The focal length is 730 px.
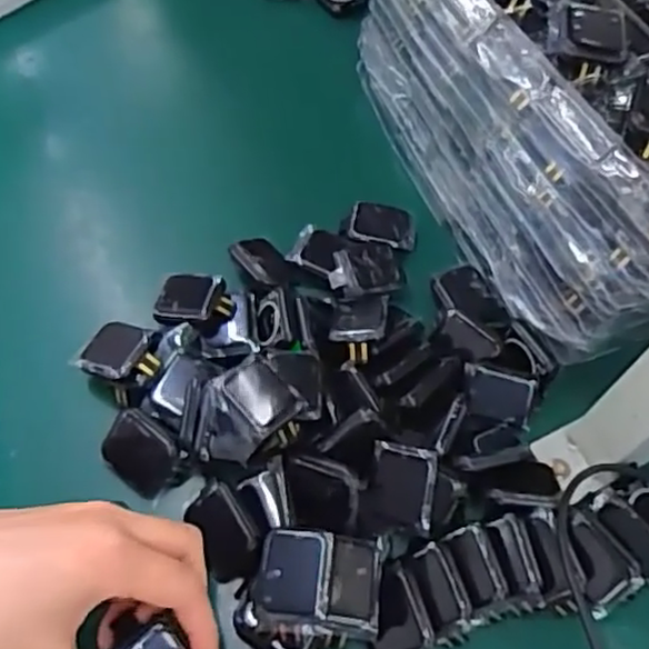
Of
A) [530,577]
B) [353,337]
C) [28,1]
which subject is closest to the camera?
[530,577]

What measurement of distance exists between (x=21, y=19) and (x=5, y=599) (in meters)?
0.532

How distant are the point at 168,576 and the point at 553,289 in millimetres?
264

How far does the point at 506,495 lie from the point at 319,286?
173 mm

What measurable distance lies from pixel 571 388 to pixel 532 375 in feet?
0.098

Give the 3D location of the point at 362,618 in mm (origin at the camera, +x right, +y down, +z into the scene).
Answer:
(19, 141, 372)

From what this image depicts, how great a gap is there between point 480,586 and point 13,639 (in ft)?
0.729

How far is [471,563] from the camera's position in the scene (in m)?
0.397

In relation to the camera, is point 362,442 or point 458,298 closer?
point 362,442

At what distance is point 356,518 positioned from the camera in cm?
40.9

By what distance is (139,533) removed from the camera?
1.138 feet

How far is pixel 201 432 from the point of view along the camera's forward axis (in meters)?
0.409

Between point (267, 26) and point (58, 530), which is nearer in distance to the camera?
point (58, 530)

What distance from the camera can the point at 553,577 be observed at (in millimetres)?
402

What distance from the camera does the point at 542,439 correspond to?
0.455 metres

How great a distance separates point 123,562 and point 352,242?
25.2cm

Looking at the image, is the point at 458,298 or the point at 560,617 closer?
the point at 560,617

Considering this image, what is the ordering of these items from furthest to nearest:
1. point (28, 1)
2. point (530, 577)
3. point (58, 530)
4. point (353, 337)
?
point (28, 1) > point (353, 337) > point (530, 577) > point (58, 530)

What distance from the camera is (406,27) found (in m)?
0.470

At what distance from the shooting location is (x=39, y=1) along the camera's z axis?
0.644m

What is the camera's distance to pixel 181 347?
1.496 ft

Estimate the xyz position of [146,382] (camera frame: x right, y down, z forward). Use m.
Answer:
(-0.105, 0.033, 0.440)

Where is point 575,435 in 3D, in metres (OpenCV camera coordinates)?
(0.152, 0.065, 0.450)
